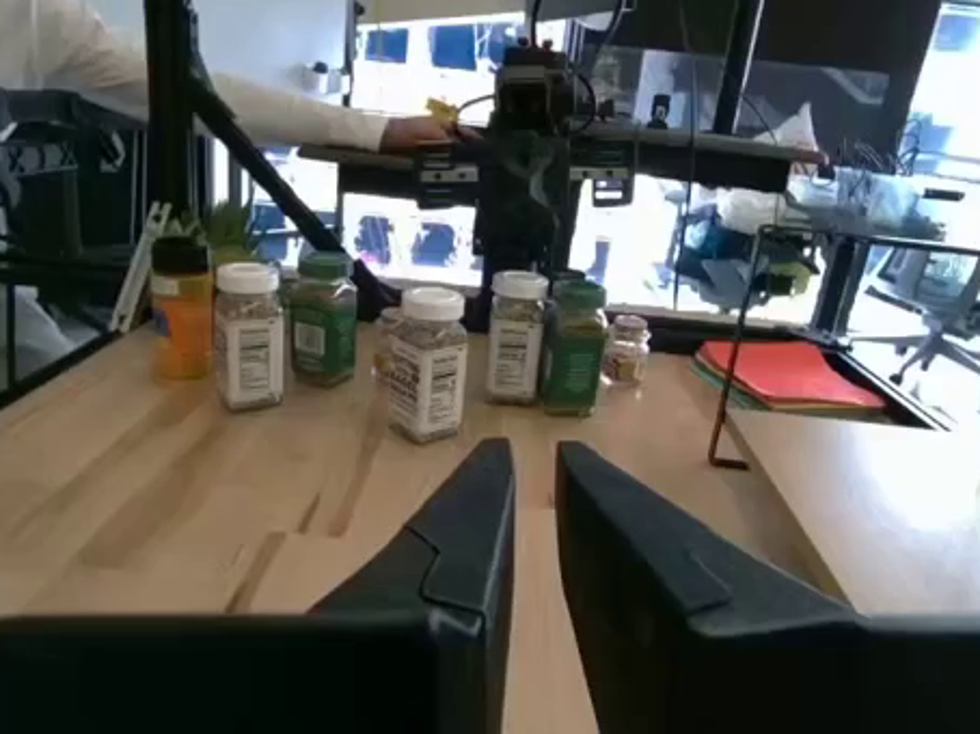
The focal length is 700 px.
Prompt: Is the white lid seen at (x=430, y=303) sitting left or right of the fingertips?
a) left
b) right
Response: a

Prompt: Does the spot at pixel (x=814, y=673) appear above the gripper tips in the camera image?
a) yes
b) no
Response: b

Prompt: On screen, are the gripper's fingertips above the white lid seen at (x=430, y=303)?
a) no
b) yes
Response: a

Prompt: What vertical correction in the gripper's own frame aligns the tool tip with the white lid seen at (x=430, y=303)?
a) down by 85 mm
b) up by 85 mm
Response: a

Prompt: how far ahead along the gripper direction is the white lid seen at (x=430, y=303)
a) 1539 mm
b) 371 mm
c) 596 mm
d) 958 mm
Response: b

